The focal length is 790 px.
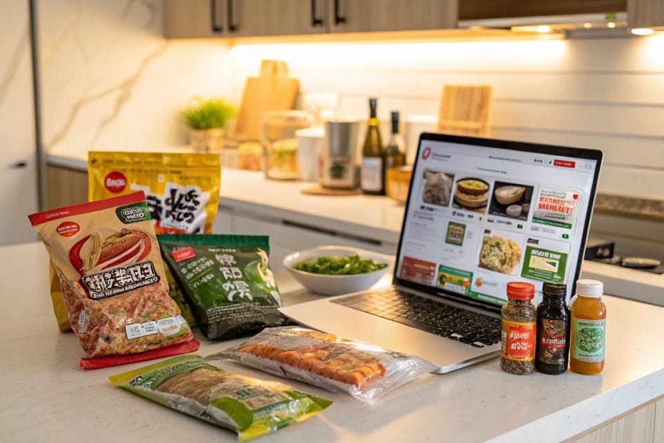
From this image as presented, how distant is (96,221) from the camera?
4.11ft

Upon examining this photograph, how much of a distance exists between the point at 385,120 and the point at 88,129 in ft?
4.71

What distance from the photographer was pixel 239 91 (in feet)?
13.4

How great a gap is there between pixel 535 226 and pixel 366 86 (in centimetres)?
216

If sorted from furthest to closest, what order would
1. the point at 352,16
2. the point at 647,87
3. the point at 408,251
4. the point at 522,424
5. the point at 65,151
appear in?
the point at 65,151 > the point at 352,16 > the point at 647,87 > the point at 408,251 > the point at 522,424

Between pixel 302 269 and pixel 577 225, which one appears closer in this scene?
pixel 577 225

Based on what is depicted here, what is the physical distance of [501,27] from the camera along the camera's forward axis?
7.74ft

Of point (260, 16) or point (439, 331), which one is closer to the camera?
point (439, 331)

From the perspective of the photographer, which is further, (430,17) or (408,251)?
(430,17)

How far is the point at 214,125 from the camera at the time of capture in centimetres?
391

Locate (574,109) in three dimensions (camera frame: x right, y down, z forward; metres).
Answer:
(0.81, -0.37, 2.62)

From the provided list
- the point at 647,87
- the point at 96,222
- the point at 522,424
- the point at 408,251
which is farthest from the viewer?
the point at 647,87

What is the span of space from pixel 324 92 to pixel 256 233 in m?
1.01

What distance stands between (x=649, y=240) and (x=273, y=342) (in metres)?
1.60

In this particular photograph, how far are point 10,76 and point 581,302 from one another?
305 centimetres

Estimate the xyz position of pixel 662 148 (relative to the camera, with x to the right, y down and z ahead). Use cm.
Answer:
(100, -22, 238)

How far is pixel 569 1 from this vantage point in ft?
7.08

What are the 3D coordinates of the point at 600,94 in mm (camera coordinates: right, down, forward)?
(866, -411, 2538)

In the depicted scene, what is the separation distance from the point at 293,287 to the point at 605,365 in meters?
0.68

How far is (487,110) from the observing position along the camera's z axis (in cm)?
281

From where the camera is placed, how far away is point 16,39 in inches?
137

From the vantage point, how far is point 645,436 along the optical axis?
45.9 inches

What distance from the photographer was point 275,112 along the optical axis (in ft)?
11.4
